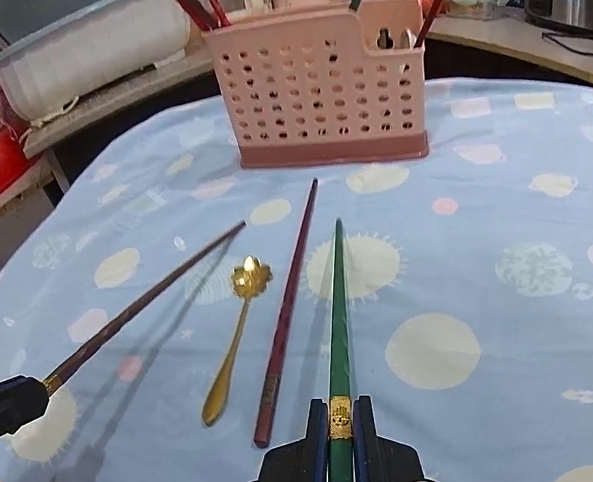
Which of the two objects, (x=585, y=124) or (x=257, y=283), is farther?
(x=585, y=124)

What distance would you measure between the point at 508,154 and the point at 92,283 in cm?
38.0

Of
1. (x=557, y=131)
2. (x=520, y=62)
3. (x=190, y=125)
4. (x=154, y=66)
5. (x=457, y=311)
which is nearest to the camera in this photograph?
(x=457, y=311)

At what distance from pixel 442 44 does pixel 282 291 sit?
80.0 centimetres

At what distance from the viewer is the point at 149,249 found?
0.34 meters

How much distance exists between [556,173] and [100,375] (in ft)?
1.26

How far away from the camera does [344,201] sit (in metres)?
0.33

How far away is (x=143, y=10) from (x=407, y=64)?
0.59m

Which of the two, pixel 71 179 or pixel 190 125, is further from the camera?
pixel 71 179

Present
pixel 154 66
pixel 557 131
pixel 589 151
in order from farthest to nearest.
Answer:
pixel 154 66, pixel 557 131, pixel 589 151

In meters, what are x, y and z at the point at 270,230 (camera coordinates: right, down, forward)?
(-0.020, -0.008, 0.325)

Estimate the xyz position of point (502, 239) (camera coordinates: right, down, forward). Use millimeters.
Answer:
(138, -5, 259)

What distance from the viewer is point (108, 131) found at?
678 millimetres

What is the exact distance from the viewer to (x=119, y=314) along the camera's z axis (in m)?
0.29

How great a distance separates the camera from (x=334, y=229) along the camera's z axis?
30.7 cm

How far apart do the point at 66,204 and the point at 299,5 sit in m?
0.74

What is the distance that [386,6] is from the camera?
33.3 cm

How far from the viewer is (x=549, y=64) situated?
56.3 centimetres

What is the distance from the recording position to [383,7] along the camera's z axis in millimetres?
335

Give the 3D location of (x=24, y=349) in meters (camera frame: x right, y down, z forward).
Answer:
(-0.228, 0.077, 0.283)

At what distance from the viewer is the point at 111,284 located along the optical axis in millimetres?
318

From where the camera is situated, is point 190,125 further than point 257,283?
Yes

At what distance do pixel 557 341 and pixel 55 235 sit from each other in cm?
48.2
